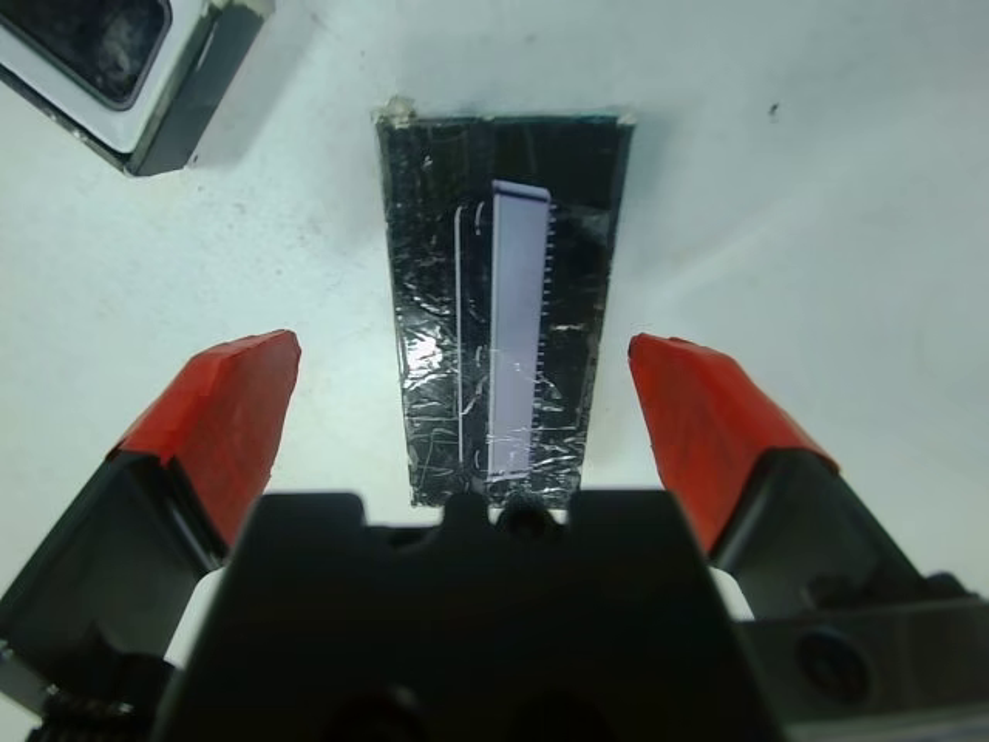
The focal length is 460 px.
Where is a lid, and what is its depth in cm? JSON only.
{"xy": [502, 302], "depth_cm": 12.7}
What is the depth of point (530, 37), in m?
0.118
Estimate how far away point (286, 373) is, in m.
0.117
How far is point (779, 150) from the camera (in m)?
0.126
